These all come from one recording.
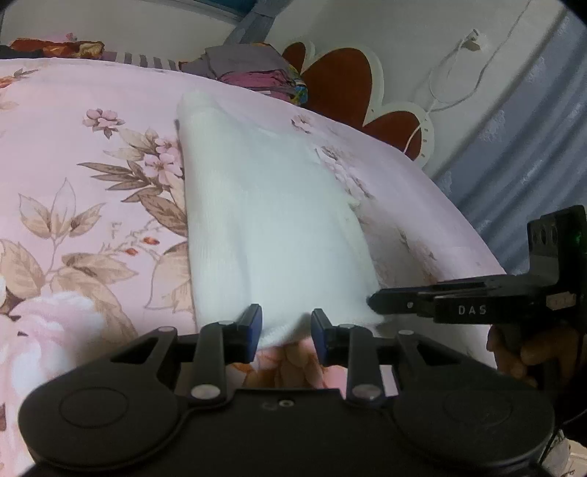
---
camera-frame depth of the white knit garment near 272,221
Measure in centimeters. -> Roughly 21.5 centimeters
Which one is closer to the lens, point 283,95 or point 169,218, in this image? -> Point 169,218
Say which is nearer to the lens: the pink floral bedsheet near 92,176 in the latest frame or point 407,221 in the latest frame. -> The pink floral bedsheet near 92,176 in the latest frame
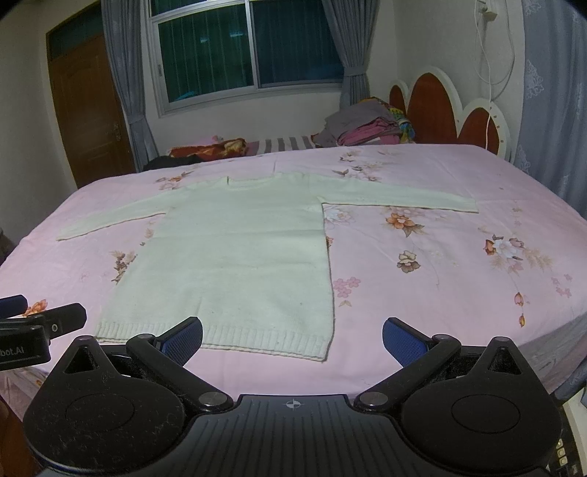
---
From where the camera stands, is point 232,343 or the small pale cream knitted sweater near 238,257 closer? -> Point 232,343
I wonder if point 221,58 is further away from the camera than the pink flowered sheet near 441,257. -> Yes
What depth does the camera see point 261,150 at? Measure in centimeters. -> Roughly 193.6 centimeters
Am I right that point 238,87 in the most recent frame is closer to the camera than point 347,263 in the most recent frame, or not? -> No
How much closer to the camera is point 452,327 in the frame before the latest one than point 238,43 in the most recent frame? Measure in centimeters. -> 144.1 centimeters
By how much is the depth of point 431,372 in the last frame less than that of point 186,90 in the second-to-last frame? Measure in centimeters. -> 30.2 centimeters
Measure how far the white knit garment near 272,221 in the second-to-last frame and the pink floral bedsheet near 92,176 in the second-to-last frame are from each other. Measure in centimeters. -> Roughly 15.2 centimeters
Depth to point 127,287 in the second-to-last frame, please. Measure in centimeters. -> Roughly 13.6 centimeters
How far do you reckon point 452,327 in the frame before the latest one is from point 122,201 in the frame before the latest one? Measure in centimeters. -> Roughly 39.3 centimeters
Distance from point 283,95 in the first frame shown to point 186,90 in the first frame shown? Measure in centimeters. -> Roughly 111.3 centimeters
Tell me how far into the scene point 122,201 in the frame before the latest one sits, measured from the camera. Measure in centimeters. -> Roughly 17.2 centimeters
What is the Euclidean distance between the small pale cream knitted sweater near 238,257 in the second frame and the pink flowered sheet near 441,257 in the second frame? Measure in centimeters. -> Roughly 34.9 centimeters
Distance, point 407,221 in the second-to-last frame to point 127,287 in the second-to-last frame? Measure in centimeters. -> Roughly 46.7 centimeters
